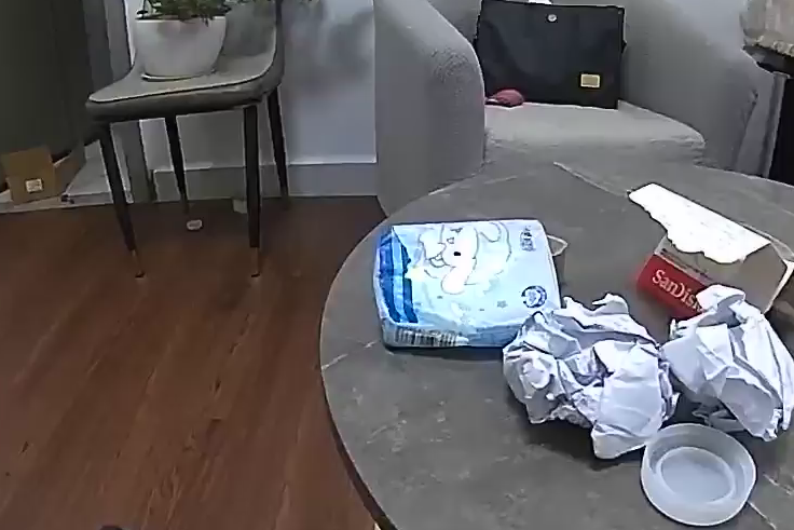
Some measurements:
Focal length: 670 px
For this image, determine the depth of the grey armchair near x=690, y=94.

1181 millimeters

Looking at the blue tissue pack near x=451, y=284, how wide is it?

78 millimeters

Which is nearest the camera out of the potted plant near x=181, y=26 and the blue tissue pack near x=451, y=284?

The blue tissue pack

